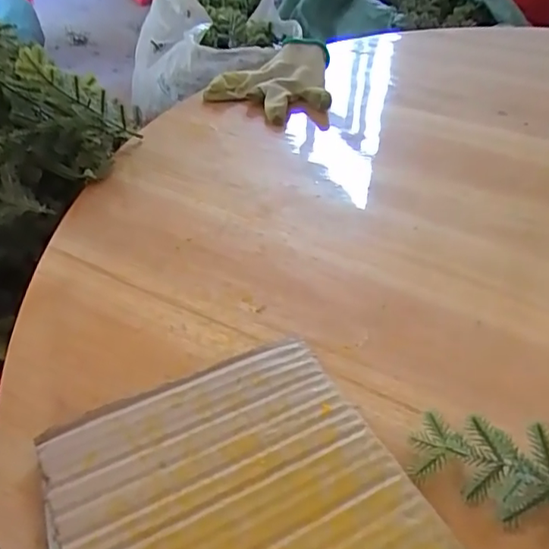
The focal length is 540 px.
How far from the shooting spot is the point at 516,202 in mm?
491

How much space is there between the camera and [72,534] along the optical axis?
257 mm

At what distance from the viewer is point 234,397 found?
31.8 centimetres

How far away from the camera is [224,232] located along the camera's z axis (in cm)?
44.7

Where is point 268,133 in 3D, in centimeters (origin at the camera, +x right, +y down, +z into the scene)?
(-0.7, -15.4, 58.8)

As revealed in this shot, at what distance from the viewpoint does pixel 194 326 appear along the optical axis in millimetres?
369

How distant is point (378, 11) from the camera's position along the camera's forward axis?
3.704 ft

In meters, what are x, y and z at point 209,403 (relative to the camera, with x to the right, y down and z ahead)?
(-0.038, 0.075, 0.315)

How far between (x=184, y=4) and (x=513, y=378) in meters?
0.765

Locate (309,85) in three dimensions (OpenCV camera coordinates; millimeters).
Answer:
(41, -221, 625)

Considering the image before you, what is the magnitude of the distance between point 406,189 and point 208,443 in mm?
311

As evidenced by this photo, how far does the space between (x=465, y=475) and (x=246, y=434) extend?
118mm

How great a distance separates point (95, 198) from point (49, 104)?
9.5cm

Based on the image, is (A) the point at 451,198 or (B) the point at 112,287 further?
(A) the point at 451,198

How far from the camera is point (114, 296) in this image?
38.9 centimetres

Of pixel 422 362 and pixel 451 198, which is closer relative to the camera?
pixel 422 362

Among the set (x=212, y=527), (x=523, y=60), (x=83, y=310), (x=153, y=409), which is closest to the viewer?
(x=212, y=527)

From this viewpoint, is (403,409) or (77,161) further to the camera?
(77,161)

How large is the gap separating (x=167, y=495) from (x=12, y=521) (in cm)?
8.0

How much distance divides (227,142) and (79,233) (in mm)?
195

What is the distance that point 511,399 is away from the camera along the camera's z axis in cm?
33.3

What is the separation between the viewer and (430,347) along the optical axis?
36.1 centimetres

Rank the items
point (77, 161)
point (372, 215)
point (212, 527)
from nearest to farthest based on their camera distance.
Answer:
point (212, 527)
point (372, 215)
point (77, 161)
